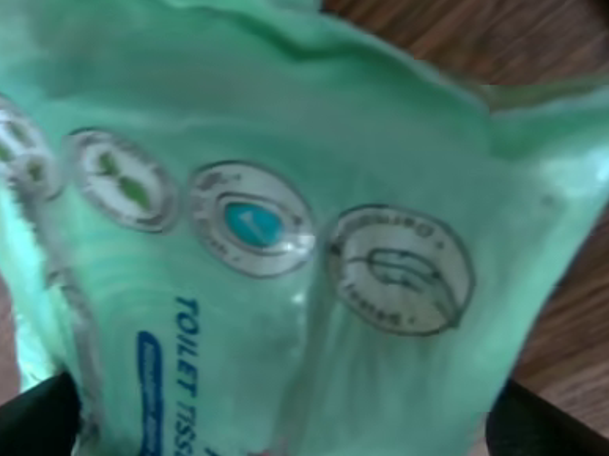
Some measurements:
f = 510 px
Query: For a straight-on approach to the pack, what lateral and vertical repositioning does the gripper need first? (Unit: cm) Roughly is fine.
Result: 0 left / 4 up
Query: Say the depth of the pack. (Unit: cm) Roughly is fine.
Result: 7
